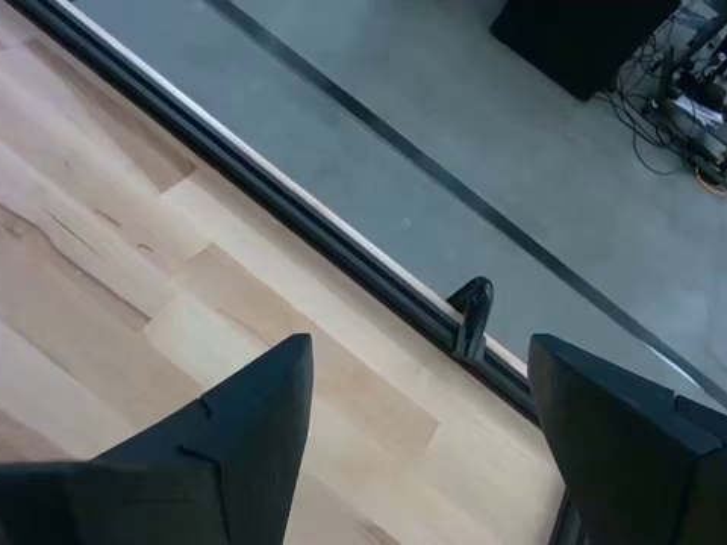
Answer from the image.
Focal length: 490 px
Does the surface at column 314, row 441 sit beyond the 0.6 metres mark from the camera?

Nope.

Camera distance of the surface at column 499, row 227 (m)?

Around 1.8 metres.

How far from the camera would you say the surface at column 508, row 258 is (m)?

Approximately 1.7 metres.

Please determine how far apart the surface at column 314, row 189 and the surface at column 393, row 521 are. (in m)

Estimated: 1.3 metres.

From where this photo was taken, how far away is the surface at column 314, row 189 (m)?

It's 1.5 metres away.

